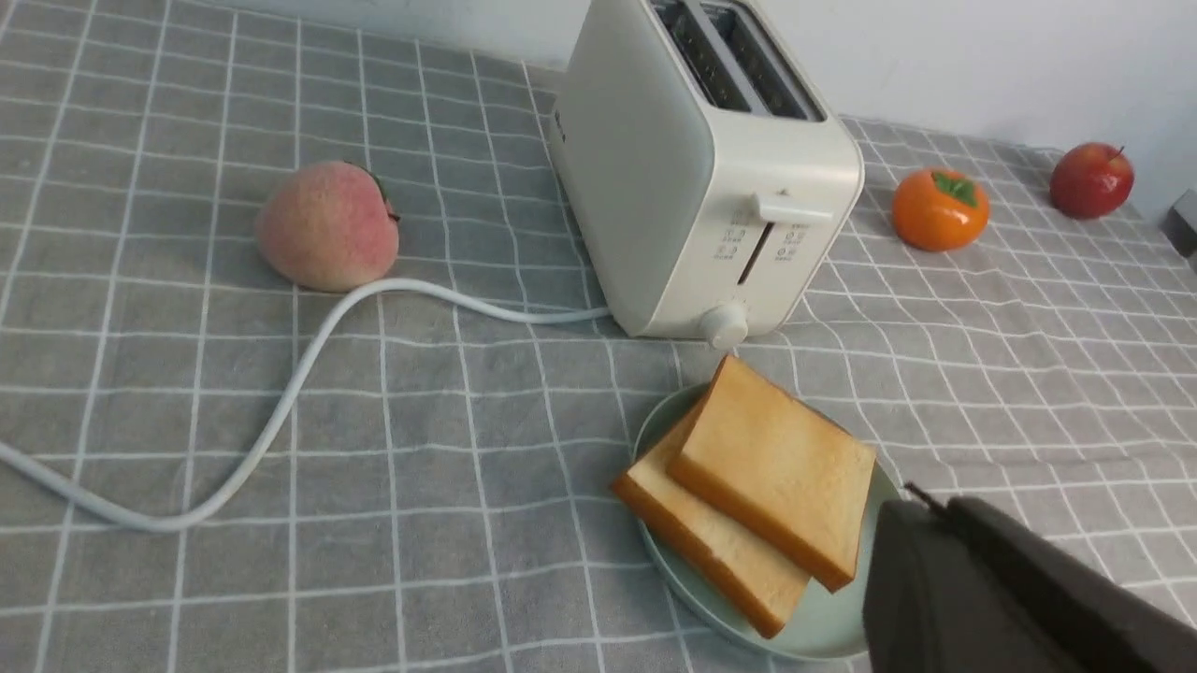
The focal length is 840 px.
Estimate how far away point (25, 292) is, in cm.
42.8
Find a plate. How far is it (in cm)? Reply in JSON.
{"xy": [820, 637], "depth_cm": 46.8}
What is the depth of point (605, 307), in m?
0.566
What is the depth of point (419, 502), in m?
0.433
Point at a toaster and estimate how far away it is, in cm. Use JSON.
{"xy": [704, 152], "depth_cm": 46.2}
